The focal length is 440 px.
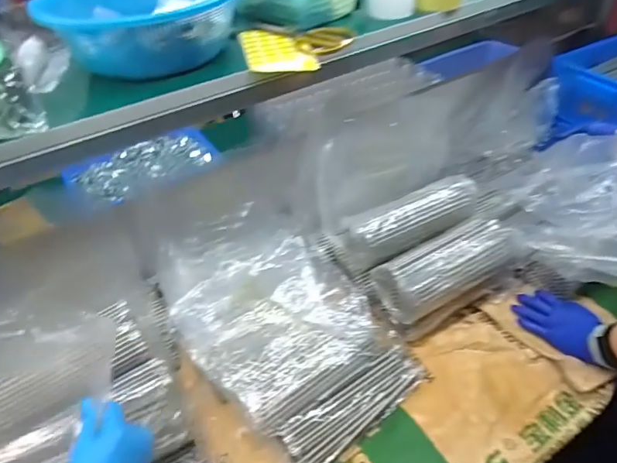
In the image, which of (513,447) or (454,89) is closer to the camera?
(513,447)

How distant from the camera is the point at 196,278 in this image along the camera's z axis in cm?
80.6

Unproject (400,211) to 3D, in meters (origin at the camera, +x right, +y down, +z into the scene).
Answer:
(0.171, -0.037, 0.815)

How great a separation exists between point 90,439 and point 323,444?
322 mm

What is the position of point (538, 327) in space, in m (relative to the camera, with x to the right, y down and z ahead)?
(0.400, 0.167, 0.767)

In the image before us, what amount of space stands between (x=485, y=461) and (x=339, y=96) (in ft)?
1.99

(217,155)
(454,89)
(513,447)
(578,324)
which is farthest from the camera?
(217,155)

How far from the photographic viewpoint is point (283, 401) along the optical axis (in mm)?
654

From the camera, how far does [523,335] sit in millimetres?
766

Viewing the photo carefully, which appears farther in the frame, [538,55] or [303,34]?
[538,55]

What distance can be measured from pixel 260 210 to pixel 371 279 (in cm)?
24.6

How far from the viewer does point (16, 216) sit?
910mm

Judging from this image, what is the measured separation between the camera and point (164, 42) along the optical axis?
55.3 centimetres

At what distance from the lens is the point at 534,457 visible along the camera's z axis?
2.018 ft

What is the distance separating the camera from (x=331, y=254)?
2.793ft

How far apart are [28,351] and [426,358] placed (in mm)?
587

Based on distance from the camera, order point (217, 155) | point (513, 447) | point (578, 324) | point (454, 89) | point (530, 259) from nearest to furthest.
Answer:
point (513, 447) → point (578, 324) → point (530, 259) → point (454, 89) → point (217, 155)

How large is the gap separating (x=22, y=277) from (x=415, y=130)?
2.852 ft

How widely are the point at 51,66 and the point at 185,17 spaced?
0.822 feet

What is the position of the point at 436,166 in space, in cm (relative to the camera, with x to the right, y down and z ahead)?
(25.7, -13.0, 88.2)

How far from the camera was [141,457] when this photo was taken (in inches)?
19.19

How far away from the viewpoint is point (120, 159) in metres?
1.25

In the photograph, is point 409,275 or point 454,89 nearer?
point 409,275
